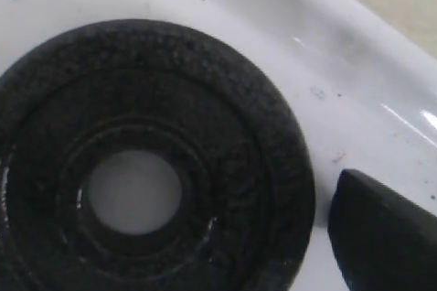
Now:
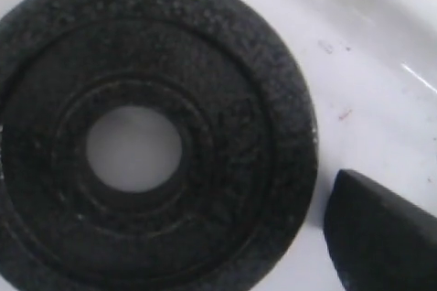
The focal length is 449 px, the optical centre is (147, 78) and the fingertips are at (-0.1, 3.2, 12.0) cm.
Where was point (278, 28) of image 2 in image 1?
[271, 78]
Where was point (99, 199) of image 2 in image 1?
[101, 242]
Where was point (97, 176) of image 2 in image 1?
[99, 219]
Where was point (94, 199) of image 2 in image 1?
[96, 242]
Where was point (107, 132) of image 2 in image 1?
[109, 176]
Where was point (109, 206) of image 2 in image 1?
[110, 249]
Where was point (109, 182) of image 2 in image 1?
[110, 225]
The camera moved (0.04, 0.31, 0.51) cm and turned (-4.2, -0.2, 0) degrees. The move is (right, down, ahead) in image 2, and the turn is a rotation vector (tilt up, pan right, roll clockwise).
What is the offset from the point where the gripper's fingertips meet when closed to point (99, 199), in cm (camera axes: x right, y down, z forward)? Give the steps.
In image 1: (101, 242)
Lens distortion: small
Corrected for the turn = (101, 242) rotated by (4.2, 0.2, 0) degrees = (104, 206)
Disparity in y = 206 - 199 = 7 px, too small to triangulate
Depth by eye ~ 10.1 cm
Right of the camera = (x - centre x) * depth / focal length = (99 - 147) * 10.1 / 449 = -1.1 cm
Down from the camera = (y - centre y) * depth / focal length = (199 - 78) * 10.1 / 449 = 2.7 cm
Offset = (right, down, depth) - fingertips = (-1.1, 2.7, 10.1) - (-0.1, 3.2, 12.0) = (-1.0, -0.5, -1.9) cm
If I closed now, would that point be between the fingertips? maybe
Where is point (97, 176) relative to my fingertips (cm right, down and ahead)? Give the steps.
In image 1: (99, 219)
Lens distortion: small
Corrected for the turn = (99, 219) rotated by (4.2, 0.2, 0) degrees = (102, 184)
Disparity in y = 184 - 176 = 8 px, too small to triangulate
Depth by eye ~ 10.3 cm
Right of the camera = (x - centre x) * depth / focal length = (97 - 147) * 10.3 / 449 = -1.1 cm
Down from the camera = (y - centre y) * depth / focal length = (176 - 78) * 10.3 / 449 = 2.2 cm
Offset = (right, down, depth) - fingertips = (-1.1, 2.2, 10.3) - (-0.1, 3.2, 12.0) = (-1.0, -1.0, -1.7) cm
If I closed now, would that point be between the fingertips? maybe
